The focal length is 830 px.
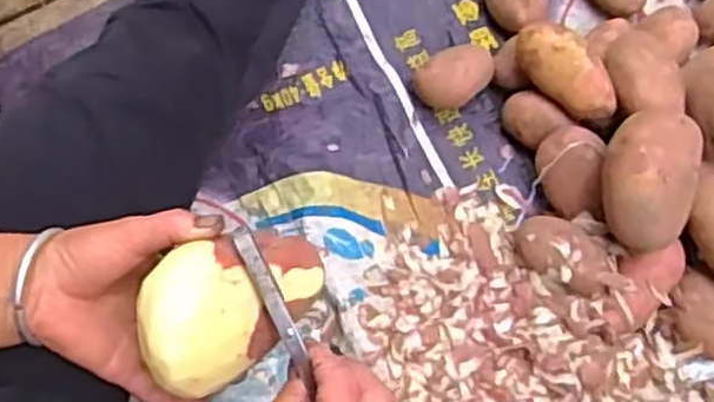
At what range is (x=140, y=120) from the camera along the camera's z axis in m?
0.577

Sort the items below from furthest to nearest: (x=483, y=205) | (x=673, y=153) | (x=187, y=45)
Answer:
(x=483, y=205) → (x=673, y=153) → (x=187, y=45)

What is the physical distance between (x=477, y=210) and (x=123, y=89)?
39.8cm

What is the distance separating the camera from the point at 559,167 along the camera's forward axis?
2.646 ft

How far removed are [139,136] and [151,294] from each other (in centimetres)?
17.3

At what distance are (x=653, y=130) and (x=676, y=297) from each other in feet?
0.546

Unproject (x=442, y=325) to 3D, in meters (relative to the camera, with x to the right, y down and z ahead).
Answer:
(0.082, 0.121, 0.803)

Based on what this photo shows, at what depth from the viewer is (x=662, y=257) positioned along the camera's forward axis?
31.61 inches

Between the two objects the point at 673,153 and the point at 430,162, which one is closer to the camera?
the point at 673,153

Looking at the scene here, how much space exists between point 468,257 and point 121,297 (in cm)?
42.3

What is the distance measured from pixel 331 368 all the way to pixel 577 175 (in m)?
0.434

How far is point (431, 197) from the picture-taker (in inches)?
33.55

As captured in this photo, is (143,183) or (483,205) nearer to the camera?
(143,183)

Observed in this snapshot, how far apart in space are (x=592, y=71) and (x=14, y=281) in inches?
22.33

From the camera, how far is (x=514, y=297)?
807 millimetres

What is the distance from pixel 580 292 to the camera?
798mm

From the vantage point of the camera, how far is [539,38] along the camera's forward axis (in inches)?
31.62

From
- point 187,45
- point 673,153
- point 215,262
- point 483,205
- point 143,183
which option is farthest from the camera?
point 483,205

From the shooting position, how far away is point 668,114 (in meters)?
0.765

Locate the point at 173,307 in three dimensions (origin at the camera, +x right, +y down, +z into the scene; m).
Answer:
(-0.096, 0.056, 0.426)

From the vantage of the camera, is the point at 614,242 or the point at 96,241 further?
the point at 614,242

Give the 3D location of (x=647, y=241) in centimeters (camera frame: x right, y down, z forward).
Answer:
(26.2, 3.7, 76.6)

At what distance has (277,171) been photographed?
2.737ft
